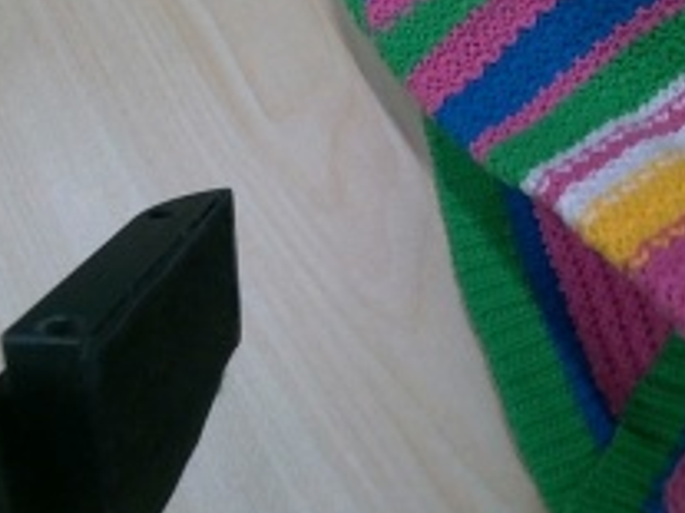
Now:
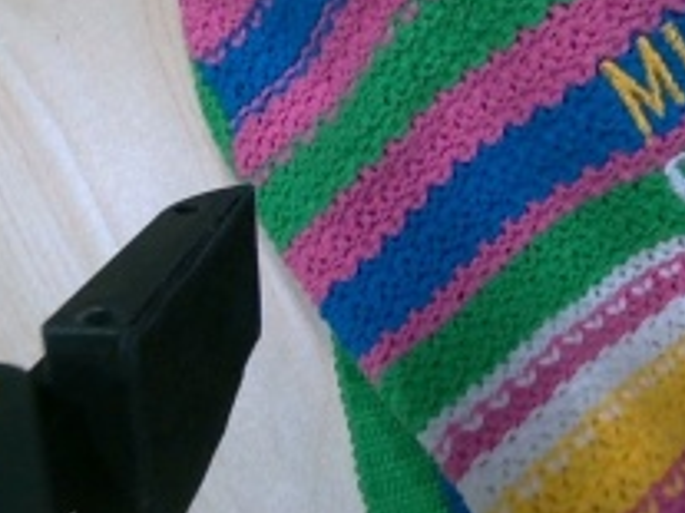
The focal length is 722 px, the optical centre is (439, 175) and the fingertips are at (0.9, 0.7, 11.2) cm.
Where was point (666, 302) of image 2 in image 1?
out of view
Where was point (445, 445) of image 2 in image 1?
[545, 180]
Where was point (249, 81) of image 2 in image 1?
out of view
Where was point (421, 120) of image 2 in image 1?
out of view
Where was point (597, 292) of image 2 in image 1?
[646, 109]
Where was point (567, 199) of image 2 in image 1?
[623, 36]
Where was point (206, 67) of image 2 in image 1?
out of view
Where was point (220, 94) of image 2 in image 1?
out of view
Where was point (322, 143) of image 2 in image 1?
out of view
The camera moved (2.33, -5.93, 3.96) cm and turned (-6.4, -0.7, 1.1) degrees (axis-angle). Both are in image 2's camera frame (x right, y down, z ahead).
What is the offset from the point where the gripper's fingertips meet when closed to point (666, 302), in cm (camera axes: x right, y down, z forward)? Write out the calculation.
Match in image 1: out of view, so can't triangulate
Depth ≈ 12.9 cm
Right of the camera = (x - centre x) * depth / focal length = (666 - 439) * 12.9 / 722 = 4.1 cm
Down from the camera = (y - centre y) * depth / focal length = (302 - 175) * 12.9 / 722 = 2.3 cm
Offset = (right, down, depth) - fingertips = (4.1, 2.3, 12.9) - (0.9, 0.7, 11.2) = (3.2, 1.6, 1.7) cm
Between the fingers? no
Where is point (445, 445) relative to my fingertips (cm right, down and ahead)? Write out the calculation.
Match in image 1: (545, 180)
Lens distortion: small
With the camera's turn undone = (545, 180) rotated by (6.4, 0.7, -1.1) degrees = (554, 97)
Disparity in y = 97 - 445 = -348 px
Pixels from centre = 97 - 175 = -78 px
Depth = (focal length * move down - pixels from centre * move ahead) / disparity = (722 * (-5.93) - (-78) * 3.96) / (-348) = (-4281.46 - (-308.88)) / (-348) = -3972.58 / (-348) = 11.4 cm
Right of the camera = (x - centre x) * depth / focal length = (445 - 439) * 11.4 / 722 = 0.1 cm
Down from the camera = (y - centre y) * depth / focal length = (445 - 175) * 11.4 / 722 = 4.3 cm
Offset = (right, down, depth) - fingertips = (0.1, 4.3, 11.4) - (0.9, 0.7, 11.2) = (-0.8, 3.6, 0.2) cm
Between the fingers? no
